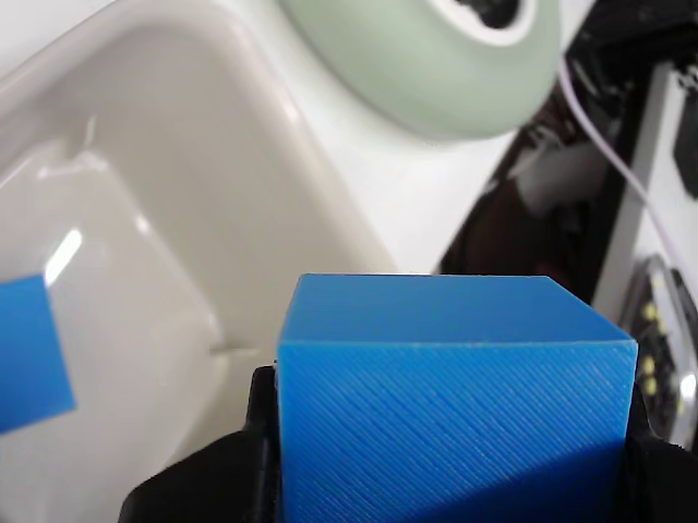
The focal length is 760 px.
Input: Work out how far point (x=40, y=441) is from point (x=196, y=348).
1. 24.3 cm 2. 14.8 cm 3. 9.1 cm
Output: 3. 9.1 cm
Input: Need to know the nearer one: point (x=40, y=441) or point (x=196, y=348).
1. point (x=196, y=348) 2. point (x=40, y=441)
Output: 2. point (x=40, y=441)
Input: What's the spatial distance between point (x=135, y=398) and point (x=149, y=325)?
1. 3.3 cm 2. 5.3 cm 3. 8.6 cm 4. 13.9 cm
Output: 1. 3.3 cm
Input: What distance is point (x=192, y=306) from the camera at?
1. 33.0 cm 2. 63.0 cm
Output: 1. 33.0 cm
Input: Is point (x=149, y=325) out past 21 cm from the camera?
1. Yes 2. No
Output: 1. Yes
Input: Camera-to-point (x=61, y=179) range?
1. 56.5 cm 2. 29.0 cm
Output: 2. 29.0 cm
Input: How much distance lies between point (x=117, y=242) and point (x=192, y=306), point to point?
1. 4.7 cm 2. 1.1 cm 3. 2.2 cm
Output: 1. 4.7 cm
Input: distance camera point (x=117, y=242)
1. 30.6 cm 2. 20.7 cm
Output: 1. 30.6 cm
